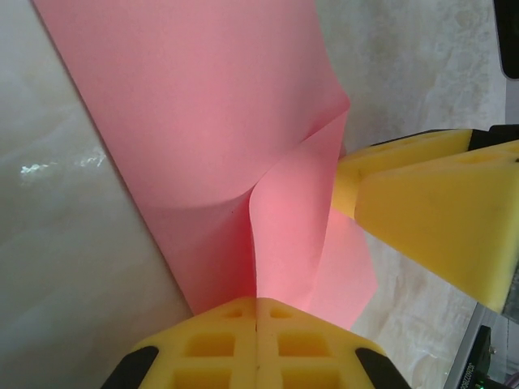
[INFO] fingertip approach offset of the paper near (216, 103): 23 millimeters
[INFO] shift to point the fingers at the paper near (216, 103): left 11 millimeters, then up 56 millimeters
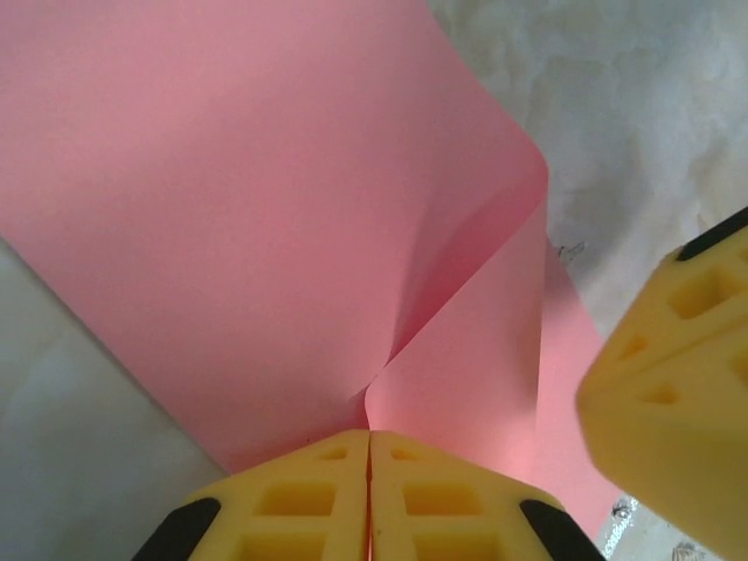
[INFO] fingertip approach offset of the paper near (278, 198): 18 millimeters
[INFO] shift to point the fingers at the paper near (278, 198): left 18 millimeters, then up 48 millimeters
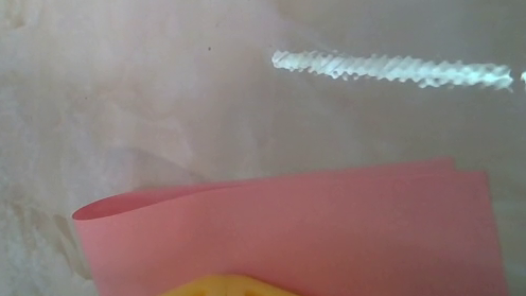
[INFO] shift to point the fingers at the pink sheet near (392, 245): right 26 millimeters, then up 27 millimeters
